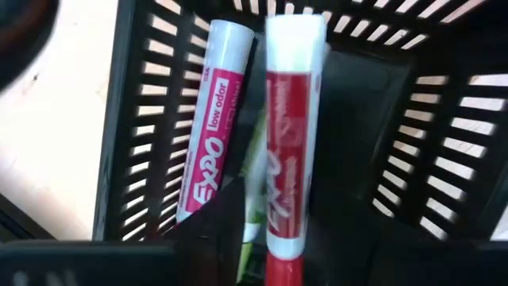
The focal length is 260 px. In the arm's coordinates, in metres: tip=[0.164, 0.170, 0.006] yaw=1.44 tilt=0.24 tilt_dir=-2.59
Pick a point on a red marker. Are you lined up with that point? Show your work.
Red marker: pixel (287, 151)
Going straight down, the gripper lands at: (279, 190)
Offset right in the picture ≈ 0.004 m
Offset up in the picture ≈ 0.021 m
Picture right, in the arm's axes = (cos(yaw), sin(yaw)) = (cos(1.44), sin(1.44)) = (0.130, 0.991)
Picture up, in the arm's axes = (-sin(yaw), cos(yaw)) = (-0.991, 0.130)
Move = offset right × picture right + offset up × picture up = 0.004 × (0.130, 0.991) + 0.021 × (-0.991, 0.130) = (-0.020, 0.007) m
New position = tip + move = (0.164, 0.170) + (-0.020, 0.007) = (0.144, 0.177) m
Distance to move = √((-0.020)² + 0.007²) = 0.021 m
Lined up (within 0.02 m)? 0.021 ≥ 0.02, so no
